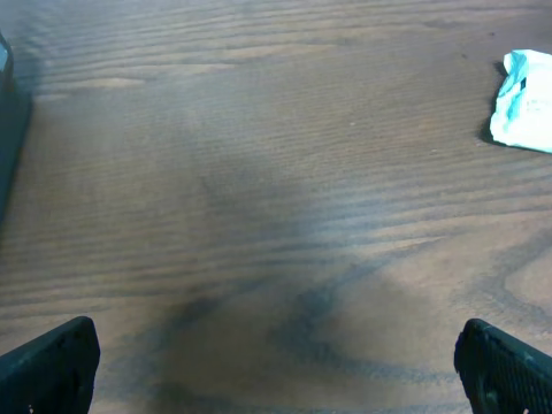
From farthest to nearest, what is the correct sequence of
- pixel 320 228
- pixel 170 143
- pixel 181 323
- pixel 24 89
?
pixel 24 89
pixel 170 143
pixel 320 228
pixel 181 323

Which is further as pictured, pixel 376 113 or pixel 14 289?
pixel 376 113

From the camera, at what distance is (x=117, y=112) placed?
0.917 feet

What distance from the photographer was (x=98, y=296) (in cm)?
21.2

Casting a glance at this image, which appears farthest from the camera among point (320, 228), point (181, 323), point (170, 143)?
point (170, 143)

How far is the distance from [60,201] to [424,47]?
0.297 meters

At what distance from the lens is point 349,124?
0.267 m

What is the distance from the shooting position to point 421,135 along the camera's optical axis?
26.0 centimetres

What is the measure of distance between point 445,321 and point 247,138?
0.552 ft

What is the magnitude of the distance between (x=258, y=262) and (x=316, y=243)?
1.45 inches

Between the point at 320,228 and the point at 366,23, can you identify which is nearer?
the point at 320,228

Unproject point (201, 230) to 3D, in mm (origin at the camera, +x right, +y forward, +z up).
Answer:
(-46, 230, -14)

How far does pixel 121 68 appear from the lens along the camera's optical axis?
0.303 metres

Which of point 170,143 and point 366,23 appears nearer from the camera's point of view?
point 170,143

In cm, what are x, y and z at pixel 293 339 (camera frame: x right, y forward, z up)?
(0.9, 19.8, -7.0)

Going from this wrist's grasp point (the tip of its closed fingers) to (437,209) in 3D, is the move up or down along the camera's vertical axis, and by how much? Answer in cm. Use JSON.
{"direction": "up", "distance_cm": 3.2}

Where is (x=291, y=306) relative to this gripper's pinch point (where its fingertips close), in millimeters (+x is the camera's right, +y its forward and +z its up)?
(10, 111, -21)

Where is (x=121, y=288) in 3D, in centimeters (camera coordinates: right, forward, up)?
(-8.9, 21.4, -4.7)

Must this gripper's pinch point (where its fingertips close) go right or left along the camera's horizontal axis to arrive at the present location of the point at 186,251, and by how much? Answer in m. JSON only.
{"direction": "left", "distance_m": 0.052}

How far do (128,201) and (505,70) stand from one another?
29.5cm

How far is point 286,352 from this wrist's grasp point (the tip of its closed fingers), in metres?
0.109

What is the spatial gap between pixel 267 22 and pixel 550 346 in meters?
0.308

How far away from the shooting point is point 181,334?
7.90 inches

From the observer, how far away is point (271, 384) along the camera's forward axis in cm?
18.8

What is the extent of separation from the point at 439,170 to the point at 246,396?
0.180 metres

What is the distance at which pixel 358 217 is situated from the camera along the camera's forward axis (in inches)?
9.09

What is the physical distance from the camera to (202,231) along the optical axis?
0.753 feet
